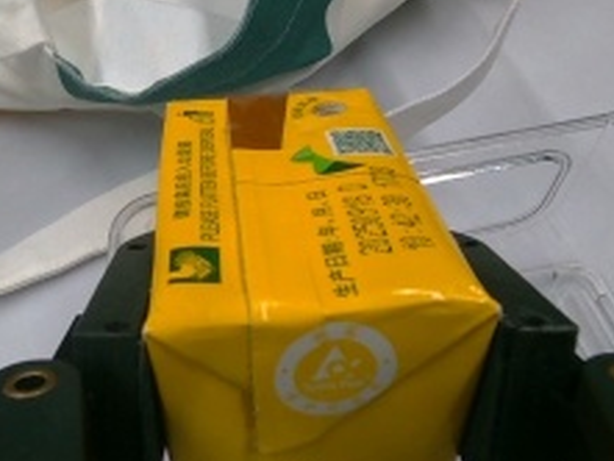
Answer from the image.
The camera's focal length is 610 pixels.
How far is the yellow drink carton seen at (312, 317) from where the picture was taken (cm)?
Answer: 6.5 cm
Determine the distance from the yellow drink carton seen at (312, 317) to the spot at (345, 301). (Unit: cm)
Answer: 0.4 cm
Give the depth of the spot at (345, 154) relative to the camera. (Unit: cm)
Answer: 8.9 cm
does the spot at (345, 301) exceed 12 cm in distance from the camera
Return a boolean.
Answer: False
How far from the camera would you say the spot at (440, 1) is (cm)?
Answer: 32.6 cm
